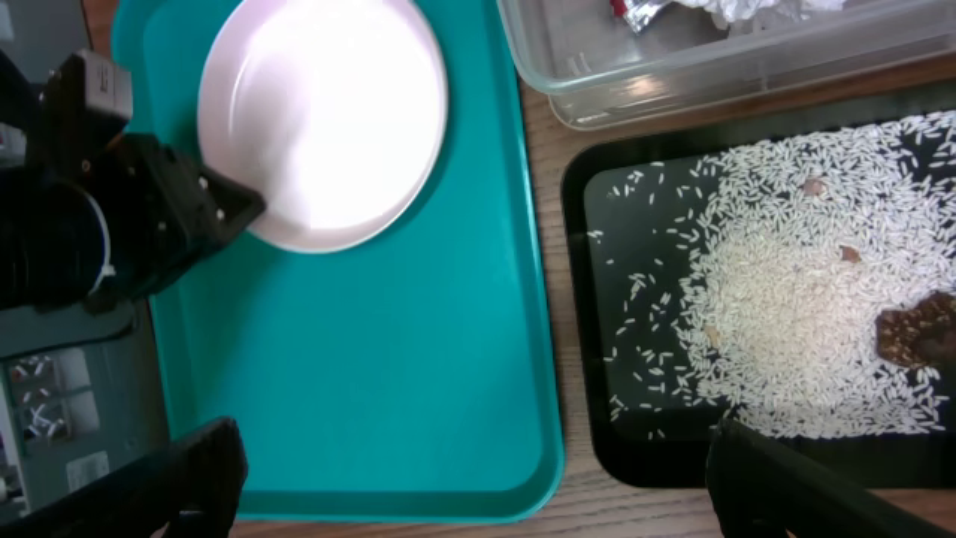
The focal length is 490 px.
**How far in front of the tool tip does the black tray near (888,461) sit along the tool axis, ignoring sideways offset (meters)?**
0.123 meters

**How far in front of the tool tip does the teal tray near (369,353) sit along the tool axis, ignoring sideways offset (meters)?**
0.213 meters

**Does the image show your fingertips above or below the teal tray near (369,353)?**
Below

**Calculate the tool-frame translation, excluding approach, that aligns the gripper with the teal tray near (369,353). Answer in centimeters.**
Left by 7.4 centimeters, then down by 12.6 centimeters

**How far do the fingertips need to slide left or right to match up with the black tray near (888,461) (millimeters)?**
Right by 224 millimeters

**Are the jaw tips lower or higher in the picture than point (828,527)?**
Higher

